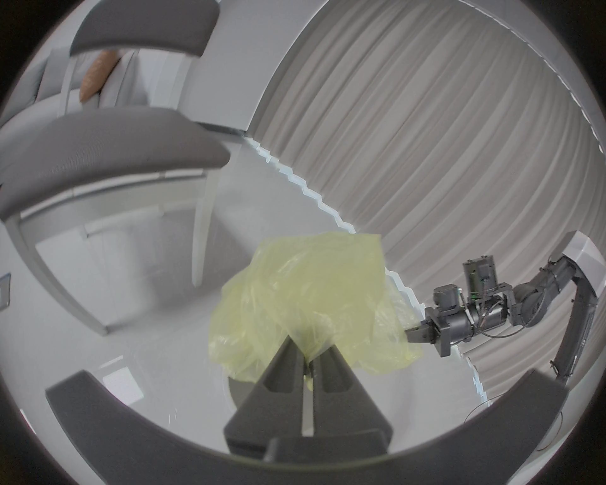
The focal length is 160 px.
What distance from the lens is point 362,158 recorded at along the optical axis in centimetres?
116.0

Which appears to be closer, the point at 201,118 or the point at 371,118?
the point at 371,118

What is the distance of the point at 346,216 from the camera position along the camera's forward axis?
1344 mm

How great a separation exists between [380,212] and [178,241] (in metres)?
1.268

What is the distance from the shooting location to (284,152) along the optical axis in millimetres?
1504

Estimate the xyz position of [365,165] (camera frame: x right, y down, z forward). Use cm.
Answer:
(49.0, -62.2, 118.8)

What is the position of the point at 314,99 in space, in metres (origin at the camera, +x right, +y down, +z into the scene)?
(0.099, -1.296, 1.183)

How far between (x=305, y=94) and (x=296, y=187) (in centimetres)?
93.2

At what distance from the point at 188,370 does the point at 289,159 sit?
171.5 cm

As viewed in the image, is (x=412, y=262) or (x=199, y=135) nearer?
(x=199, y=135)

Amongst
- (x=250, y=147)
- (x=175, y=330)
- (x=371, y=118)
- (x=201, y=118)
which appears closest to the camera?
(x=175, y=330)

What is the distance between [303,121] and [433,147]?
1121mm

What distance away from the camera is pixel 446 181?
0.851 m

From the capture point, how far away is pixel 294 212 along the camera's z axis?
110.3 cm

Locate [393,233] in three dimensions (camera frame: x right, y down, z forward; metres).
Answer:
(0.693, -0.071, 1.173)

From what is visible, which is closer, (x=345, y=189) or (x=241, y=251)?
(x=241, y=251)

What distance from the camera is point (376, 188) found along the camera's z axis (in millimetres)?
1170

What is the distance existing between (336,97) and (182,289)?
5.662 ft

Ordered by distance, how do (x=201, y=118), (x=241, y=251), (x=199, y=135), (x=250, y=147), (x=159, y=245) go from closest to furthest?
(x=199, y=135) < (x=159, y=245) < (x=241, y=251) < (x=201, y=118) < (x=250, y=147)

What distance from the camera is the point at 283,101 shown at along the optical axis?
1.348m

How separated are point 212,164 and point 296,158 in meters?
1.496

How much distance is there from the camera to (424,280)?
3.556 ft

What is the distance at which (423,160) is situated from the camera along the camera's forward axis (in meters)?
0.905
